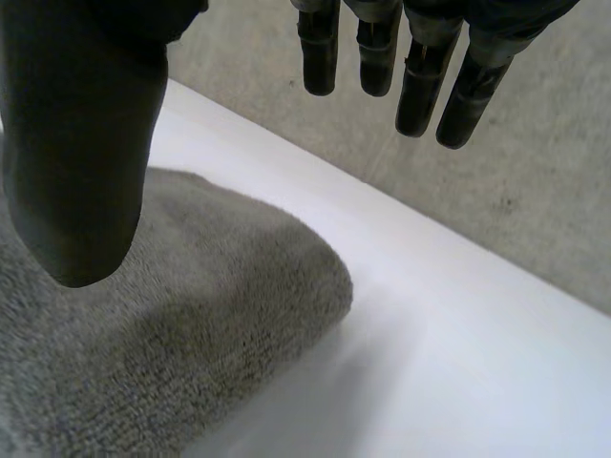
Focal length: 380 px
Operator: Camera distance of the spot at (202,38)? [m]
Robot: 0.784 m.
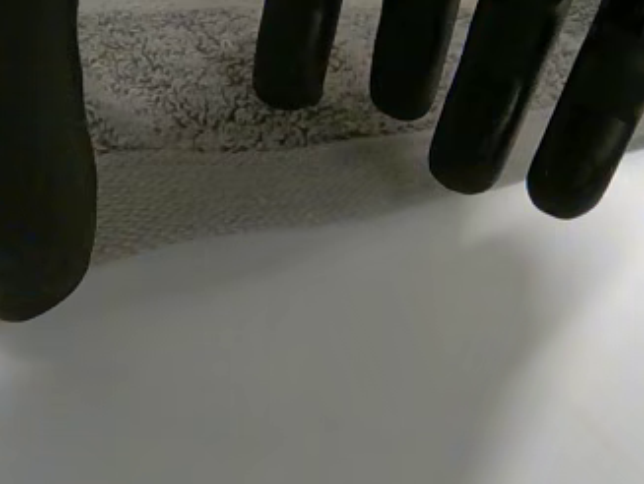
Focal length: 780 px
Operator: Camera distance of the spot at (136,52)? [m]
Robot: 0.170 m.
